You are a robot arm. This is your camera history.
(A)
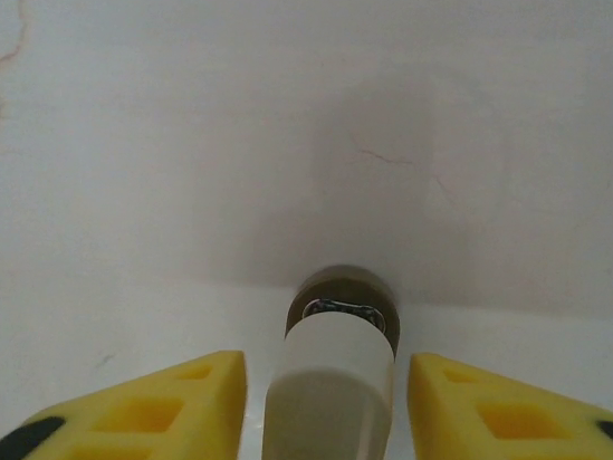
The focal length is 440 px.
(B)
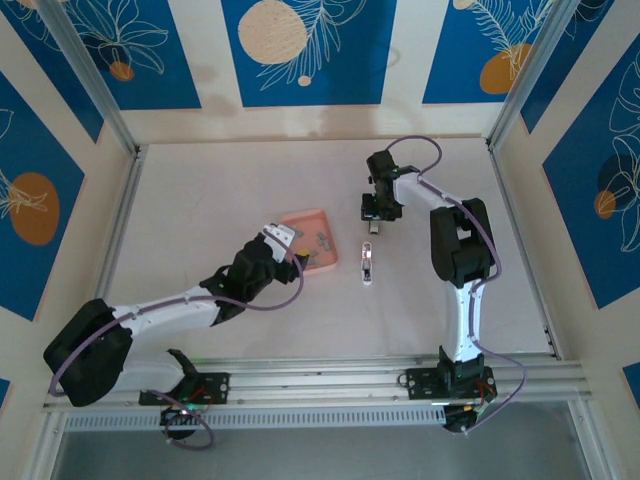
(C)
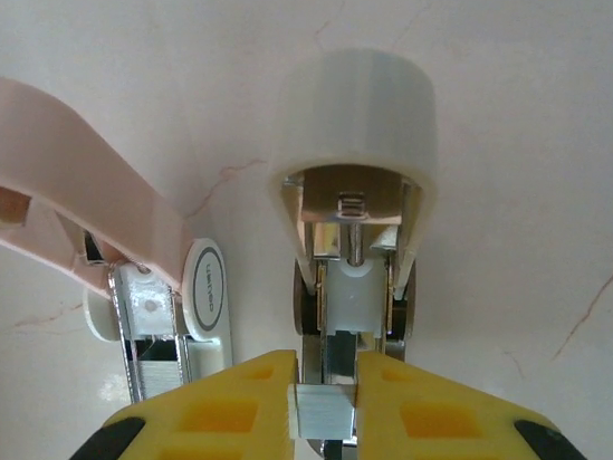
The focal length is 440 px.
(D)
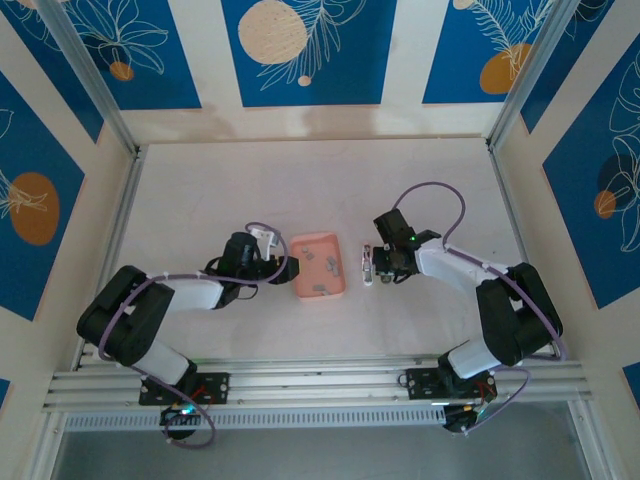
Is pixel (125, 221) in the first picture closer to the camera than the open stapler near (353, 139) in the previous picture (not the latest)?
No.

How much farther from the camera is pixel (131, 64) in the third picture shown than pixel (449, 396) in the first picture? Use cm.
5.1

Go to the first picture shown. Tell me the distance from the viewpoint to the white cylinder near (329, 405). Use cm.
7.3

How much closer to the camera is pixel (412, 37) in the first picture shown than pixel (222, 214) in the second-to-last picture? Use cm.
2.8

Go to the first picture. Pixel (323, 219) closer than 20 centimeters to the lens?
Yes.

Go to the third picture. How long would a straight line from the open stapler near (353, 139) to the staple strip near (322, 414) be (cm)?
6.6

